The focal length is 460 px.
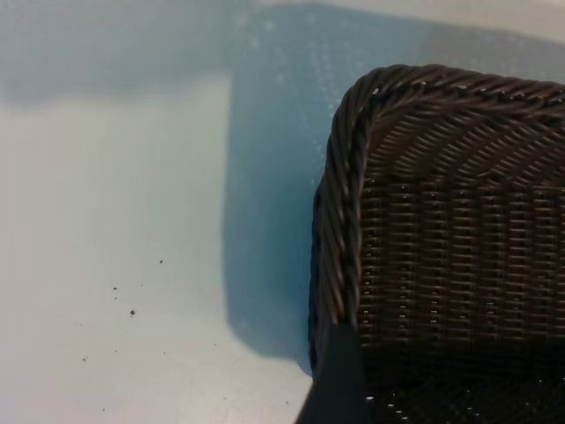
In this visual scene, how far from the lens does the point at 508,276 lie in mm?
323

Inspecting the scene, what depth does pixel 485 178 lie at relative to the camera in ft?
1.016

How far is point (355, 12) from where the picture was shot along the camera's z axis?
12.07 inches

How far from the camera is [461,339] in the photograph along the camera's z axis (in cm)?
31.3

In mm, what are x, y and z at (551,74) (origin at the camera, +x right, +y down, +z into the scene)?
(204, -97, 357)

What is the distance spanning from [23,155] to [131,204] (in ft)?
0.196

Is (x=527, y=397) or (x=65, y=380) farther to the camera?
(x=527, y=397)

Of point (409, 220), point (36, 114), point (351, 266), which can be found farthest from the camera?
point (409, 220)

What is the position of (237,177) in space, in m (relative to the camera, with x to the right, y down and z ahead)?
(-0.031, -0.014, 0.281)

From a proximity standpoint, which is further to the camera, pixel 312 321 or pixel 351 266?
pixel 312 321

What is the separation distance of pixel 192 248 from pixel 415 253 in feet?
0.475

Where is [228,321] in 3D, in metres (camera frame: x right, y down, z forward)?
(-0.036, 0.073, 0.276)

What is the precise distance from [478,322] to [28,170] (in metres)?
0.295

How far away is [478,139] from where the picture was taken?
264mm

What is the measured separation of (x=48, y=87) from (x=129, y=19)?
0.195 ft

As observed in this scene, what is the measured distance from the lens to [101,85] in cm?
25.8

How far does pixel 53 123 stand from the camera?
0.816 ft

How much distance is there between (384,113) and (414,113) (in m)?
0.030

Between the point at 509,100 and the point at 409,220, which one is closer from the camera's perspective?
the point at 509,100

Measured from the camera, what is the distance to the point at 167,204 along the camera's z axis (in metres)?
0.267

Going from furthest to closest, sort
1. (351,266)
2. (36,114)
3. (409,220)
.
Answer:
1. (409,220)
2. (36,114)
3. (351,266)

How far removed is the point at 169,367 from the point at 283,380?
0.071m

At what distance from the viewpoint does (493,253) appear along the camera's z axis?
0.319 m
